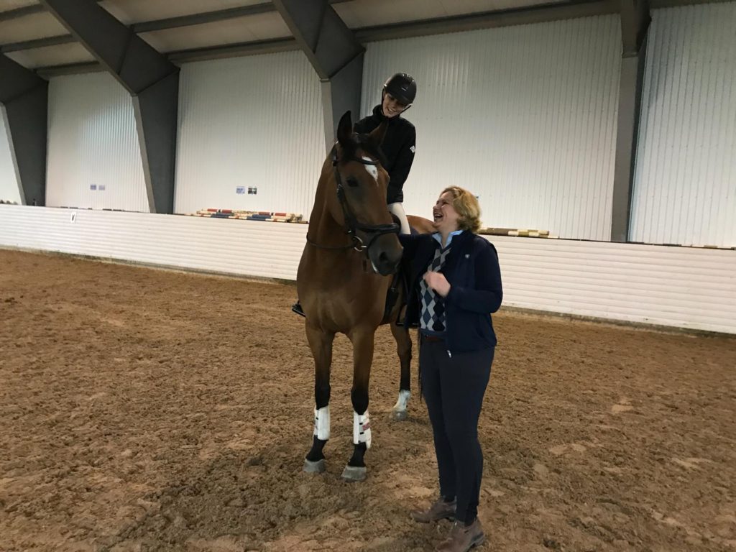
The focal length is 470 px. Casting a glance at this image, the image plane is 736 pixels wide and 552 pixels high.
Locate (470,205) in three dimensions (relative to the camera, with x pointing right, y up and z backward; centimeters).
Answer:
(43, 30, -199)

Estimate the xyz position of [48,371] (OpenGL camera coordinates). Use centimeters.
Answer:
(-270, -81, -396)

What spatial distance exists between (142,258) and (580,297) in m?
9.95

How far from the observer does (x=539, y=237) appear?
8.33 metres

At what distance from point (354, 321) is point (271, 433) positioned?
1.10 metres

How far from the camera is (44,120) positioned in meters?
16.3

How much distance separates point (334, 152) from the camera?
7.93 feet

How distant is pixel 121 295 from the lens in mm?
7758

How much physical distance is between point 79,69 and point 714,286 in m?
18.1

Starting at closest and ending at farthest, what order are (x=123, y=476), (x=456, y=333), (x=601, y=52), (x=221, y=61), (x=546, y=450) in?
1. (x=456, y=333)
2. (x=123, y=476)
3. (x=546, y=450)
4. (x=601, y=52)
5. (x=221, y=61)

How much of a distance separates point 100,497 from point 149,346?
9.50 feet

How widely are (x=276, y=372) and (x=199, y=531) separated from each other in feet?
7.74

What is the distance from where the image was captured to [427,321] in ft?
6.66

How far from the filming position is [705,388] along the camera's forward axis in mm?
4492

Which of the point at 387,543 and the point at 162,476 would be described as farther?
the point at 162,476

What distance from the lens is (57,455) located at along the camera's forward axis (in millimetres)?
2639

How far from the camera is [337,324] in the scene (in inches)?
103

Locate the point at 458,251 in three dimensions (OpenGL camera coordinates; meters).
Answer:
(0.38, 0.11, -1.99)

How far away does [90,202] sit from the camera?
51.2ft

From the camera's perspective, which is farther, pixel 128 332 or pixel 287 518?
pixel 128 332

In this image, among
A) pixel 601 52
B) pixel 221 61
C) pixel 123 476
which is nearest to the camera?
pixel 123 476

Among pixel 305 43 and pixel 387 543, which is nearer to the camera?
pixel 387 543

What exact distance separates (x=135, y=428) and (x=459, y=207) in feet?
8.28
